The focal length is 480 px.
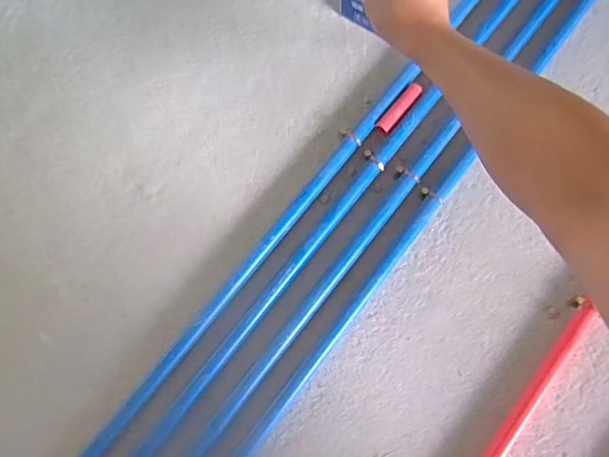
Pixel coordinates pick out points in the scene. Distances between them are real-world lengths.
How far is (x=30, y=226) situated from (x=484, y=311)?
571mm

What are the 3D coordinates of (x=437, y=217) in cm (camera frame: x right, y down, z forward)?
(16.5, -1.2, 59.1)

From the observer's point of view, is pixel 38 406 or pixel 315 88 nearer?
pixel 38 406

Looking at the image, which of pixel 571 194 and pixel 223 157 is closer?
pixel 571 194

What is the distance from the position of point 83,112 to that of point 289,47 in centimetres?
29.1

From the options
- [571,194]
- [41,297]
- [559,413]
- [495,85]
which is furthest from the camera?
[41,297]

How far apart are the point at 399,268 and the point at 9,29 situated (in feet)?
2.098

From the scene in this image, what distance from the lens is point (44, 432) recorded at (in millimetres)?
546

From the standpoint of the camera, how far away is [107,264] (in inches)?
23.84

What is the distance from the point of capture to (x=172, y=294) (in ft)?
1.898

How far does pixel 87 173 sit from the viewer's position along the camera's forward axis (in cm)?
64.3

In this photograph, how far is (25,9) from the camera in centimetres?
72.1

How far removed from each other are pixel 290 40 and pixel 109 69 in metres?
0.251

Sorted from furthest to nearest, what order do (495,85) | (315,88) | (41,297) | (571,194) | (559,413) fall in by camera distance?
(315,88)
(41,297)
(559,413)
(495,85)
(571,194)

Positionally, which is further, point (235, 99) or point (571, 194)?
point (235, 99)

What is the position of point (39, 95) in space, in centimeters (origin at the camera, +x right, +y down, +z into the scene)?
(-36.1, -18.0, 68.2)

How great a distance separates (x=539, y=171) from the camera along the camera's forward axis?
341 mm

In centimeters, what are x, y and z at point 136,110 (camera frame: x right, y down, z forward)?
(-22.3, -15.7, 66.2)

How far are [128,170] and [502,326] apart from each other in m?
0.505

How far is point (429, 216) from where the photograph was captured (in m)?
0.590

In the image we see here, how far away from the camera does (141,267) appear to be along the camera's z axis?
59.7 centimetres

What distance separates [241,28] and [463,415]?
578 millimetres

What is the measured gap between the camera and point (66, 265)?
607mm
